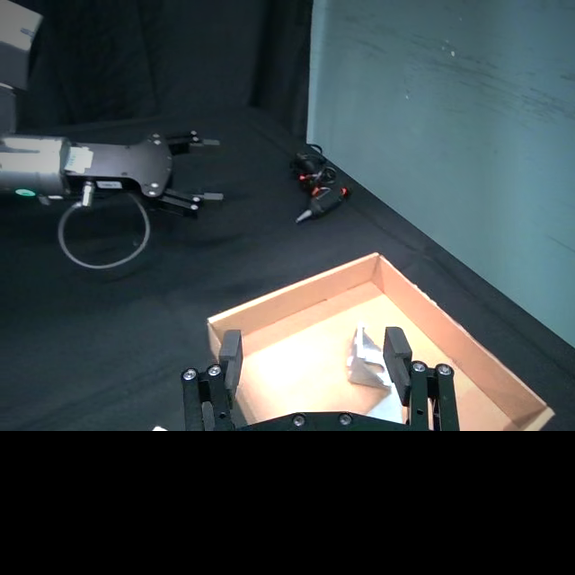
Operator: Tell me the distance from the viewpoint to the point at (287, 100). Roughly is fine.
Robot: 1.03 metres
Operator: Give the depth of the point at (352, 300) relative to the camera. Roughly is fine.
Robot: 0.39 metres
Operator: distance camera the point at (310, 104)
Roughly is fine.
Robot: 1.11 metres
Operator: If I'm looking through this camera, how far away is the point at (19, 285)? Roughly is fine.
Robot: 0.36 metres
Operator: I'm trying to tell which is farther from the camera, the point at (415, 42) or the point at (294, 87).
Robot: the point at (294, 87)
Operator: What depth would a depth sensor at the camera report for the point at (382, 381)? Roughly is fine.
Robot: 0.30 metres
